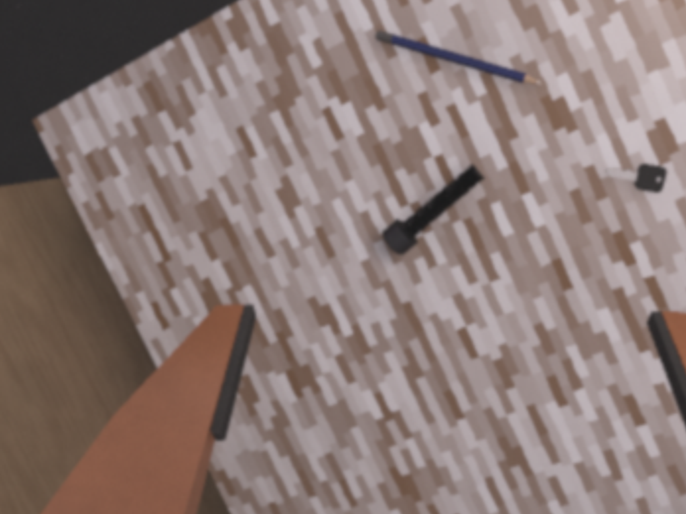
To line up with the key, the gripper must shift right.
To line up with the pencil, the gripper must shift right.
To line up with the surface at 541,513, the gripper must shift right.
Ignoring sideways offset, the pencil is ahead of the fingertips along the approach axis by 0.303 m.
